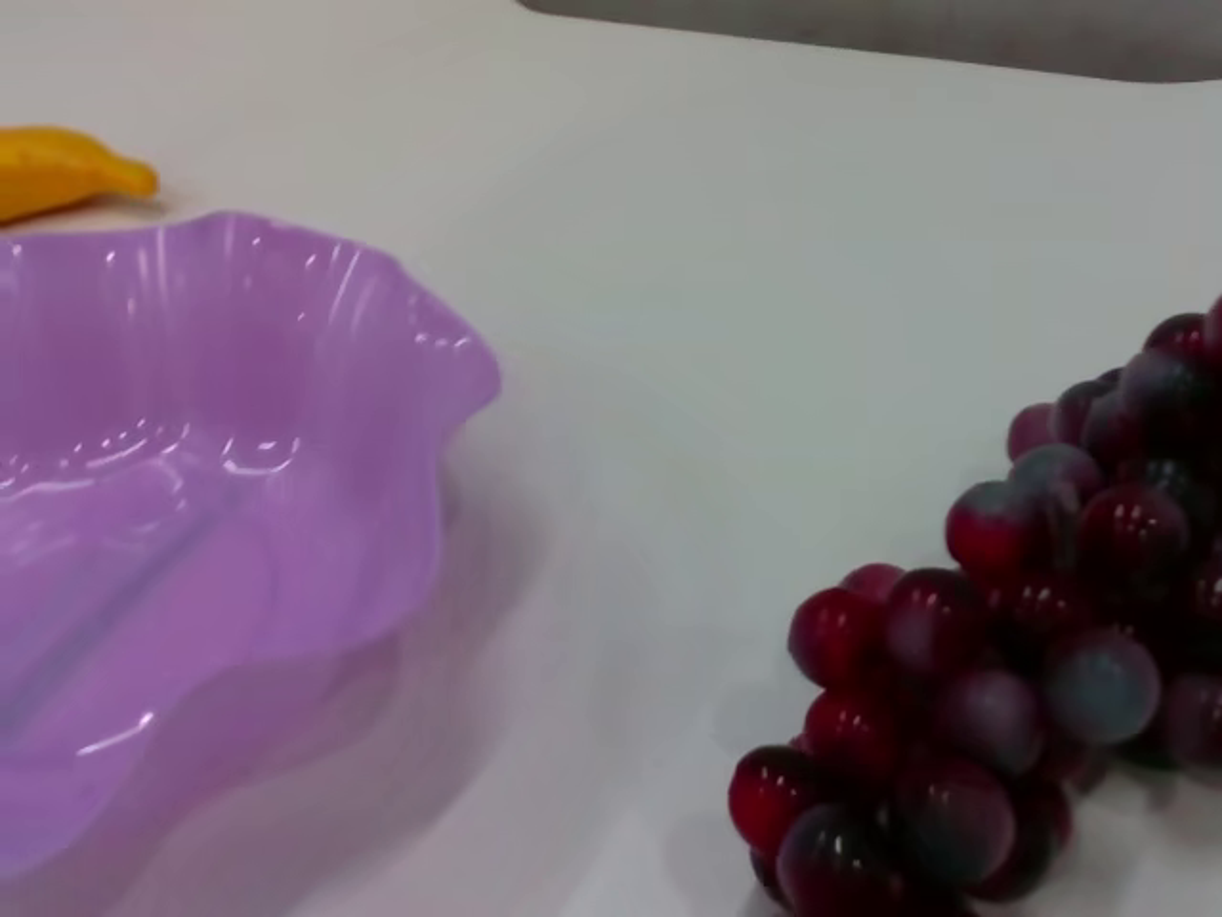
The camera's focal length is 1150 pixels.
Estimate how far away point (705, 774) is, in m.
0.233
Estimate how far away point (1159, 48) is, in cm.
48.1
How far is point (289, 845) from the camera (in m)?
0.231
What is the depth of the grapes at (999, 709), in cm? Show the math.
True span ≈ 1.5 cm
Edges: (972, 753), (1019, 679)
Span in the image = sqrt((1019 - 972)^2 + (753 - 679)^2) = 88 px
Distance from the camera = focal length * true span / span in the image = 1150 * 1.5 / 88 = 19.6 cm
